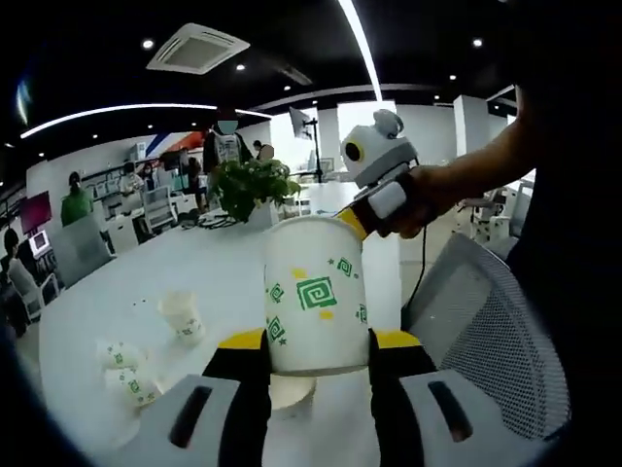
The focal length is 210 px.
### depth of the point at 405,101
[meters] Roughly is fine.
about 4.43 meters

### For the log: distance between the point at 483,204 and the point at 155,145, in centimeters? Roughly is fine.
about 730 centimeters

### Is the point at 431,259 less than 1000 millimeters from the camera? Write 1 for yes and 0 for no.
0

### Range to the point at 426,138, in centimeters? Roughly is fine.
about 452 centimeters

